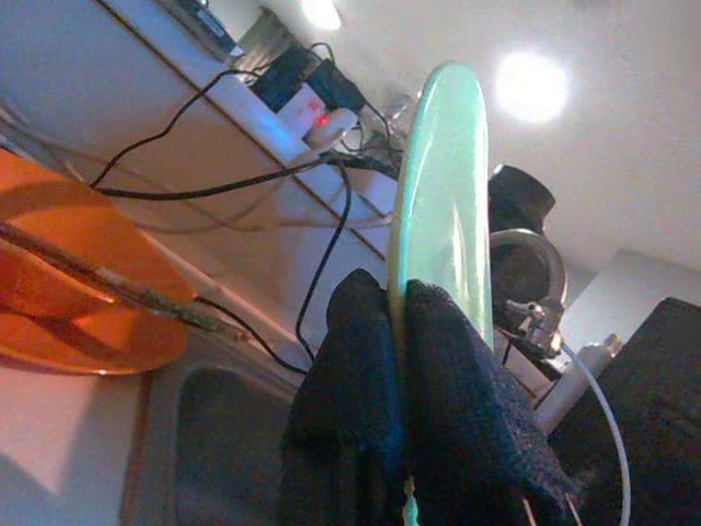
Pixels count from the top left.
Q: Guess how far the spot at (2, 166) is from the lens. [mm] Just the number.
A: 328
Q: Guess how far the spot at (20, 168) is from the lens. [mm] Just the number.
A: 342
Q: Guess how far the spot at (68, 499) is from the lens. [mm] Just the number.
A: 208
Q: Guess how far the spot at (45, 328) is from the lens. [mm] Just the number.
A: 289
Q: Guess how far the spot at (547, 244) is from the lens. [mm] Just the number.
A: 466
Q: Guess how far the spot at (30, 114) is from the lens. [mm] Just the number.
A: 429
